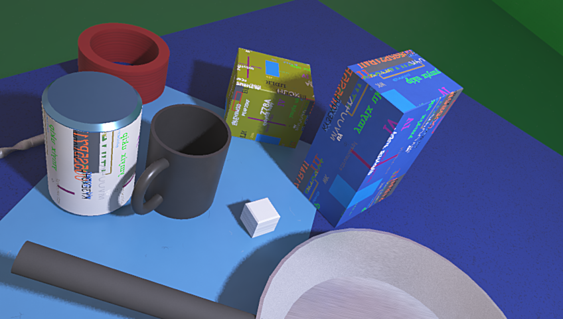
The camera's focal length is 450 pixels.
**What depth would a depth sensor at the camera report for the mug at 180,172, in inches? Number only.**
15.4

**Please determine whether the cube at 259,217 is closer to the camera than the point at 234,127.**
Yes

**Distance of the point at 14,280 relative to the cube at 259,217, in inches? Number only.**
8.1

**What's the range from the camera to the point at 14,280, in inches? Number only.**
13.8

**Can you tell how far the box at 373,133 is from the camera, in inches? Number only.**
16.1

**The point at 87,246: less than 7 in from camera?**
No

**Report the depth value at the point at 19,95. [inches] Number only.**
19.3

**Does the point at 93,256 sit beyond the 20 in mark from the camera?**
No

